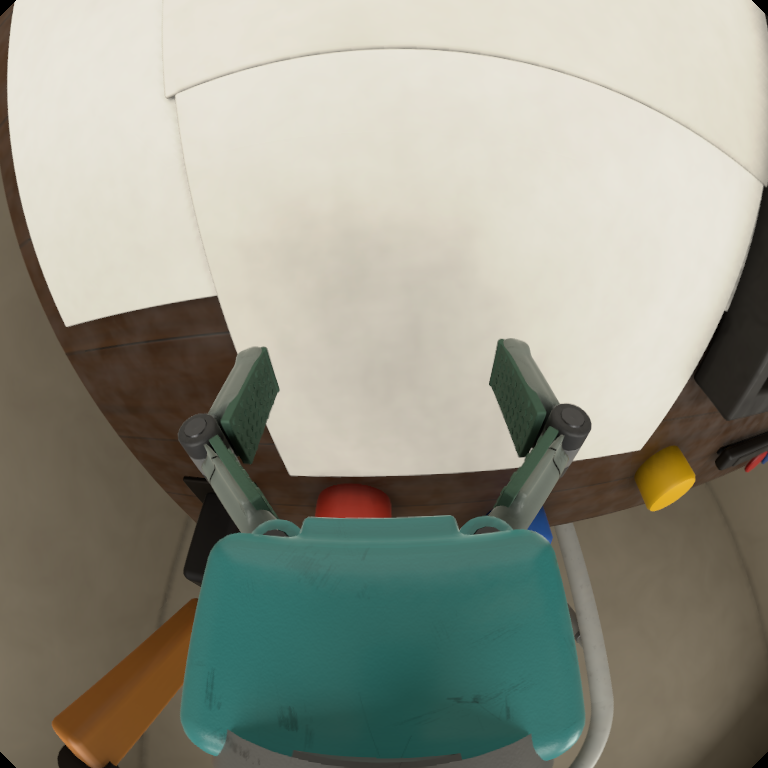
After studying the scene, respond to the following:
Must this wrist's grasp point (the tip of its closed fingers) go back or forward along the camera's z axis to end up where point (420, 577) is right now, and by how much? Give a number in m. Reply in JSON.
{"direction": "back", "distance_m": 0.089}

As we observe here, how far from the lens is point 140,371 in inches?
10.21

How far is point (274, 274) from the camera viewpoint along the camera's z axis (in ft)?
0.638

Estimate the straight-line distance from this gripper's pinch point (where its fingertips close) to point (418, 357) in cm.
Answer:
11.0

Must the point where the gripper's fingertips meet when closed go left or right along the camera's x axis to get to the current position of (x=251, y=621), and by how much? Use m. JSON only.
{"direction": "left", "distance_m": 0.022}

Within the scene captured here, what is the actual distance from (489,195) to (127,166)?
244 millimetres

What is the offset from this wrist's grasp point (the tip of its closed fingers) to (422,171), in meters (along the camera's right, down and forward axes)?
(0.022, -0.111, 0.016)

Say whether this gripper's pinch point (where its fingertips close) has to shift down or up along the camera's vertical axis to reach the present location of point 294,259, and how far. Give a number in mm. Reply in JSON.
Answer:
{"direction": "up", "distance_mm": 70}

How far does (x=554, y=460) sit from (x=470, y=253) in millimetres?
146

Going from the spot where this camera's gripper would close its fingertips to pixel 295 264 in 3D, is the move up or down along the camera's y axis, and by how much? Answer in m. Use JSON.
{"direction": "up", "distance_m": 0.068}

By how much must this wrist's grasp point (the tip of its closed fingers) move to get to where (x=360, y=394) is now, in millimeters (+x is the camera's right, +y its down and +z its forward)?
(-19, 18, 132)

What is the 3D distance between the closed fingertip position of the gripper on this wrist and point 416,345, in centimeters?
10.3

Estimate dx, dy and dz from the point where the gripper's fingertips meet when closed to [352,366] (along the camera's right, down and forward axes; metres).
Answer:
(-0.024, -0.005, 0.112)

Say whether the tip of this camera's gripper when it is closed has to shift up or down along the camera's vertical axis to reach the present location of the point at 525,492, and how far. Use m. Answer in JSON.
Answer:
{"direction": "down", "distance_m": 0.036}

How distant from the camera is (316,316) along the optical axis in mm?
217

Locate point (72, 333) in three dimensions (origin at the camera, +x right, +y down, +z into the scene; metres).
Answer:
(-0.332, -0.054, 0.223)

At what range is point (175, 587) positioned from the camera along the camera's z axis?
4.680 feet

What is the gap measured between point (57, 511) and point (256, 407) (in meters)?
1.600

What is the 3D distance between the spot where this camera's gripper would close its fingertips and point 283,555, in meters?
0.096

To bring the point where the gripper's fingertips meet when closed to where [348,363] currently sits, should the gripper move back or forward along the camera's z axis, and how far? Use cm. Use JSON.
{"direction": "forward", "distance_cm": 11.0}
